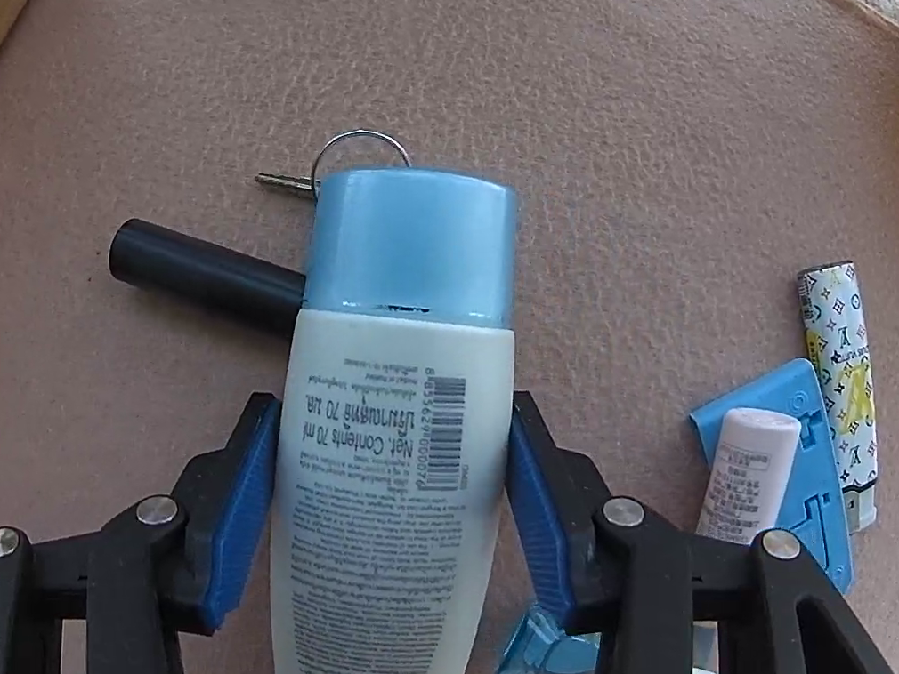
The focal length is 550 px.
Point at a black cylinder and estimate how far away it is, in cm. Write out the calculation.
Position in the image: (254, 291)
Edge pixels: (197, 302), (216, 245)
Span in pixels = sqrt((216 - 197)^2 + (302 - 245)^2) = 60 px
Actual span: about 1.4 cm
Depth = focal length * actual span / span in pixels = 550 * 1.4 / 60 = 12.8 cm
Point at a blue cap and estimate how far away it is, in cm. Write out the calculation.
Position in the image: (402, 243)
Edge pixels: (313, 233), (514, 254)
Span in pixels = sqrt((514 - 313)^2 + (254 - 233)^2) = 202 px
Actual span: about 3.9 cm
Depth = focal length * actual span / span in pixels = 550 * 3.9 / 202 = 10.6 cm
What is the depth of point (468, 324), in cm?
9.8
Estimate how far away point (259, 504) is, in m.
0.090
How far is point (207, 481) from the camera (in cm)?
8.3
